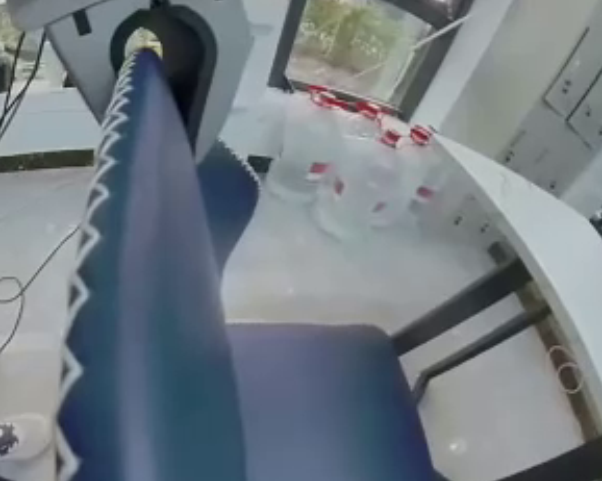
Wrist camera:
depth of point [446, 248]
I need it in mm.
roughly 1944 mm
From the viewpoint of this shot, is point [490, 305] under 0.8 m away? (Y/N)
Y
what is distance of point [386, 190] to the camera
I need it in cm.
roughly 143.3 cm
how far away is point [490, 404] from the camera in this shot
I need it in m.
roughly 1.200 m
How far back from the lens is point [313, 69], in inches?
roughly 74.9 in
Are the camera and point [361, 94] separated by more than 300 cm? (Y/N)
N
